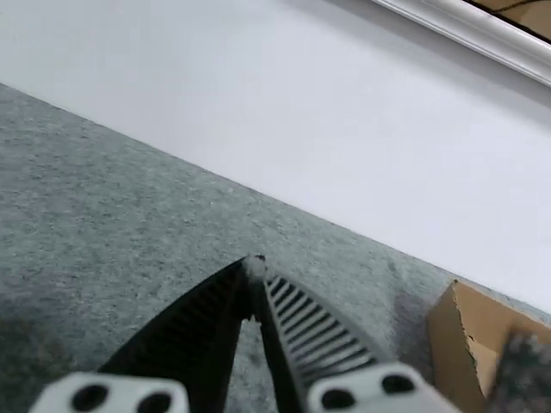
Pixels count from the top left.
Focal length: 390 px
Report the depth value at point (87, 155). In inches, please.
~16.5 inches
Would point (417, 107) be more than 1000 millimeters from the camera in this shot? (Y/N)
N
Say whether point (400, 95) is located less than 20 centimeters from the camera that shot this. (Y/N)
N
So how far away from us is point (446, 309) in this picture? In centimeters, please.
~36.6 centimeters
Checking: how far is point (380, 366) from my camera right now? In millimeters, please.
~80 millimeters
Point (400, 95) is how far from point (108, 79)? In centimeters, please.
~34.0 centimeters
